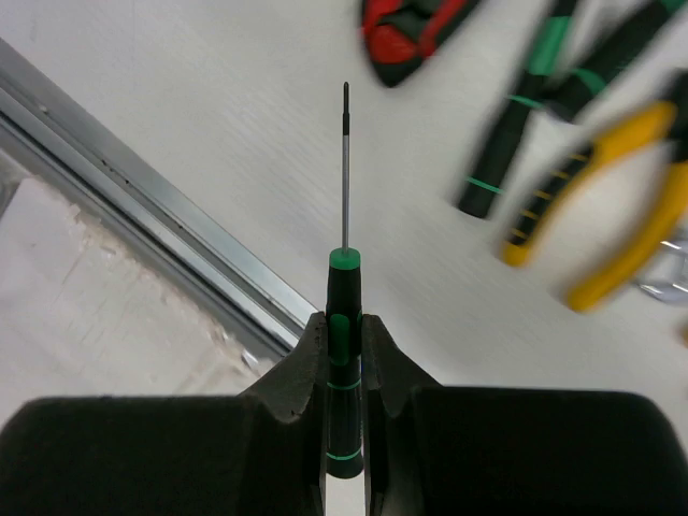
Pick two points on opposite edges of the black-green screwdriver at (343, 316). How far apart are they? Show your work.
True span ≈ 12.7 cm
Edges: (342, 161), (345, 477)
Apparent span = √((345 − 342)² + (477 − 161)²) = 316 px
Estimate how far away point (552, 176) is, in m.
0.175
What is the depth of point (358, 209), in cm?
19.4
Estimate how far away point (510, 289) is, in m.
0.200
